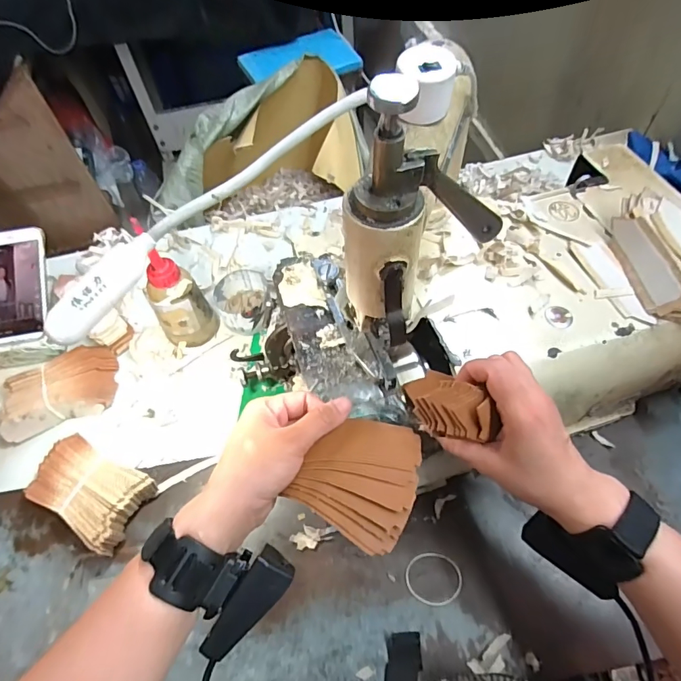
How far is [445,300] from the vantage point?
0.418m

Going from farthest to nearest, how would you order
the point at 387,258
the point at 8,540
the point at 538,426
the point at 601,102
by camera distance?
the point at 601,102 → the point at 8,540 → the point at 538,426 → the point at 387,258

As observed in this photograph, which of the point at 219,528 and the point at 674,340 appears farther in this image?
the point at 674,340

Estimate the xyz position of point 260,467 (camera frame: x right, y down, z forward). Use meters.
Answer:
(-0.053, 0.085, 0.297)

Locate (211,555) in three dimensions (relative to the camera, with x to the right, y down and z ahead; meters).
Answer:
(-0.080, 0.133, 0.277)

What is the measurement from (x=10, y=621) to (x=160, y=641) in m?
0.263

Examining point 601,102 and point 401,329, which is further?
point 601,102

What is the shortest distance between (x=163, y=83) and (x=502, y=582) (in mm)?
2148

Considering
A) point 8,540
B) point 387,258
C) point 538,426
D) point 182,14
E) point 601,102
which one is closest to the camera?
point 387,258

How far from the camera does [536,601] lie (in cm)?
41.1

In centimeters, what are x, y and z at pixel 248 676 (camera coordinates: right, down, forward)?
(-8.0, 29.2, 38.9)

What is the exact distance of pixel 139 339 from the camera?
1.835 ft

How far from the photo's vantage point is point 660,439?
0.484 m

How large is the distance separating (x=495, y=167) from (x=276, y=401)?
0.566 meters

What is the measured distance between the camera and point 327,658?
398mm

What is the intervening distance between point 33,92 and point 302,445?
4.725 feet

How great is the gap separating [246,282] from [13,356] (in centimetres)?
29.0

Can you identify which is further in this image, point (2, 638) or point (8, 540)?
point (8, 540)

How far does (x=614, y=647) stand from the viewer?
38.4 cm

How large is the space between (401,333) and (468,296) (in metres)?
0.145

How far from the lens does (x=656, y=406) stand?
0.495m

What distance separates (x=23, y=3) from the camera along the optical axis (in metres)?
1.222

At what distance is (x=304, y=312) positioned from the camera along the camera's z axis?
42.1 cm
